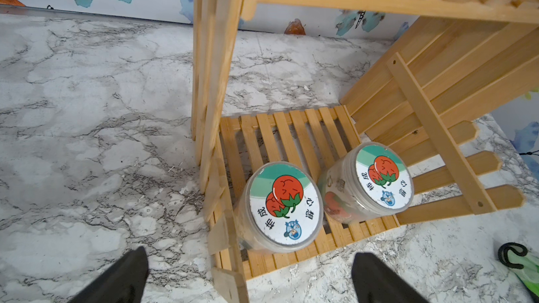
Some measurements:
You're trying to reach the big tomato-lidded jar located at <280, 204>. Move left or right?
right
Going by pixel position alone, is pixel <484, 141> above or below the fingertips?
above
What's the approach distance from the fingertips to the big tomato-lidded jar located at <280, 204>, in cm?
10.4 cm
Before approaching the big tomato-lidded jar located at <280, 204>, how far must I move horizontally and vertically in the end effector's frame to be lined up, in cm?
3.1 cm right, 6.6 cm down
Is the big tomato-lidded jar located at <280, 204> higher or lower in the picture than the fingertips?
higher
